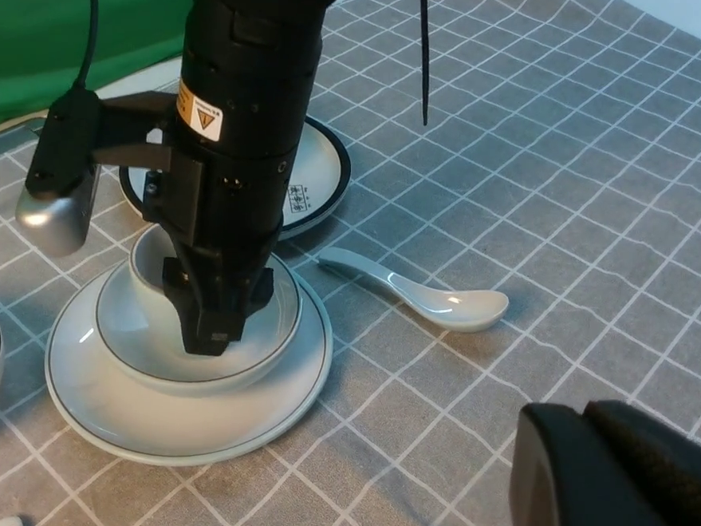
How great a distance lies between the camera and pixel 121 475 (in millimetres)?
402

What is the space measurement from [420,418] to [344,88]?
39.8 centimetres

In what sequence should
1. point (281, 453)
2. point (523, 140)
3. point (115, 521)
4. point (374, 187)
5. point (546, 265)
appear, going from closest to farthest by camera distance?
point (115, 521) → point (281, 453) → point (546, 265) → point (374, 187) → point (523, 140)

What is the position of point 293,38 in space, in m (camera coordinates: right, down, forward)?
(-0.023, -0.090, 0.289)

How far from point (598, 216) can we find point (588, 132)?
0.125 metres

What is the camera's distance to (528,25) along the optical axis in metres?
0.859

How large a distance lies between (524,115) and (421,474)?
0.418 m

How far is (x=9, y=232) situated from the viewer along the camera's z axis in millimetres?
538

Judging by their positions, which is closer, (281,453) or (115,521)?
(115,521)

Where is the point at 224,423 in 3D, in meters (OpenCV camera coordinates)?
(-0.075, 0.096, 0.425)

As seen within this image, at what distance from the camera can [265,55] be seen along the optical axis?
0.288 meters

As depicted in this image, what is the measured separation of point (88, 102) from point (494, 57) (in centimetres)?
55.6

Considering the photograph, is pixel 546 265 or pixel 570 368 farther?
pixel 546 265

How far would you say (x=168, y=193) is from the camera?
1.099 ft

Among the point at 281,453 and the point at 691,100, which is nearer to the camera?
the point at 281,453

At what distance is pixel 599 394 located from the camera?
1.563ft

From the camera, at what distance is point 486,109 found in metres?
0.721

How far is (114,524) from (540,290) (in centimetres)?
33.4

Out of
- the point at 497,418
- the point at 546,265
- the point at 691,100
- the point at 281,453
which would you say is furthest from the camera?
the point at 691,100

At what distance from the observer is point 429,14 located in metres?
0.867

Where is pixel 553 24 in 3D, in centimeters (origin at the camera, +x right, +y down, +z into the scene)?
(23.3, -27.6, 86.3)

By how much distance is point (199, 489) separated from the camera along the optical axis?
15.76 inches

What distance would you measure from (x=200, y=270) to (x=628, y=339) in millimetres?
315
